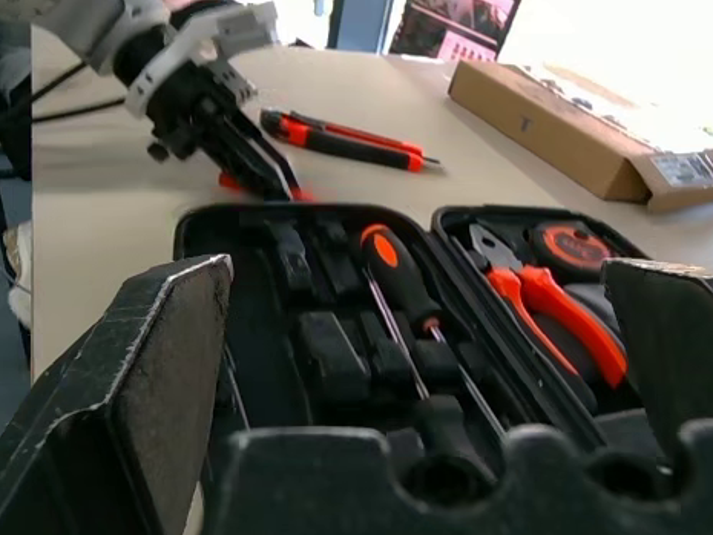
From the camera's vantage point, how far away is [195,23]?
1.121 ft

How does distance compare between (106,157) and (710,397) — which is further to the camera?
(106,157)

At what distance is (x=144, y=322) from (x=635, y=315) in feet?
0.230

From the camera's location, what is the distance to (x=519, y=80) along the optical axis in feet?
2.205

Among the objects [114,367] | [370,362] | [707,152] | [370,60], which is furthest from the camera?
[370,60]

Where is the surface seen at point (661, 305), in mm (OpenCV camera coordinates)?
(43, 5, 84)

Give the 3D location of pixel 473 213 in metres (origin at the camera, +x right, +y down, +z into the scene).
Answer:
(0.076, -0.035, 0.394)

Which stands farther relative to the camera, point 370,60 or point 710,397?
point 370,60

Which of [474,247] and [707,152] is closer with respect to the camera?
[474,247]

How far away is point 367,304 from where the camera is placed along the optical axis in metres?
0.313

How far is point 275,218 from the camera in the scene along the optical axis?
0.337m

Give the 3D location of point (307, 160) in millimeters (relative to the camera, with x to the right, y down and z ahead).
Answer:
(-38, -84, 472)

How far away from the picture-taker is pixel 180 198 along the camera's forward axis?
0.370 meters

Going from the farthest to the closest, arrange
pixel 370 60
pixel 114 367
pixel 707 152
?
pixel 370 60 → pixel 707 152 → pixel 114 367

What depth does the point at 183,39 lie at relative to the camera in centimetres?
34.5

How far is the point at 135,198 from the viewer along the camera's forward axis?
0.356m

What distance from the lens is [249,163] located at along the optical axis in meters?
0.379

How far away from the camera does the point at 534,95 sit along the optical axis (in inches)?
24.71

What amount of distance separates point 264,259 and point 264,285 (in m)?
0.021

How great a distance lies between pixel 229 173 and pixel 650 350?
334 millimetres

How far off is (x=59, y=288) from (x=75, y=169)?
0.114m

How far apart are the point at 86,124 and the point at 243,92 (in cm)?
12.6

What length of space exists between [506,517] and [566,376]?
251mm
